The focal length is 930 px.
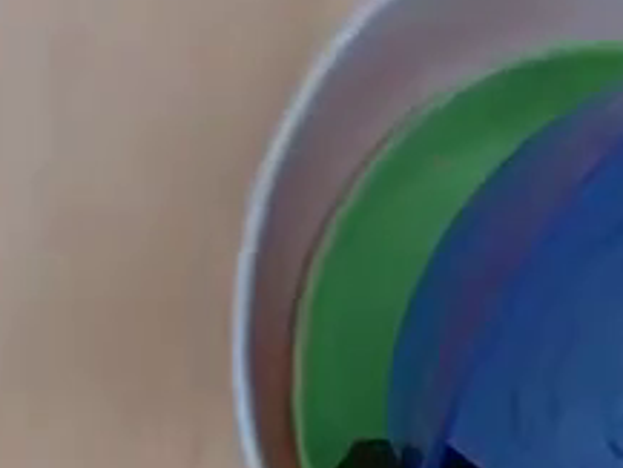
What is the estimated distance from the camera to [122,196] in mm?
204

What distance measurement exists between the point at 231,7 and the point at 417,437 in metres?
0.141

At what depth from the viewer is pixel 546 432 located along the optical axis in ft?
0.440

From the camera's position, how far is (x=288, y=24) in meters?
0.215

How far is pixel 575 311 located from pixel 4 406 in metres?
0.124

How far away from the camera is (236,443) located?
0.208 m

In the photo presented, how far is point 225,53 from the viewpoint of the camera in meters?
0.211

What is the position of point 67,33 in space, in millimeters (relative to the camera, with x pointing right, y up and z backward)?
(-52, 43, -203)

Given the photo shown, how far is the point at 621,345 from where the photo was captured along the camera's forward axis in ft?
0.440

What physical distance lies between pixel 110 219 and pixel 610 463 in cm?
11.7

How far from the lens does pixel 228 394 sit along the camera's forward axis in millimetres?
208

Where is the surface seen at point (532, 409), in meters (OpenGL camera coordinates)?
(0.032, -0.025, -0.133)

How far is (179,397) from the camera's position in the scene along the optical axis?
0.205 m

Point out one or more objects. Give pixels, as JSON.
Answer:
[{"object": "green bowl", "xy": [371, 297]}]
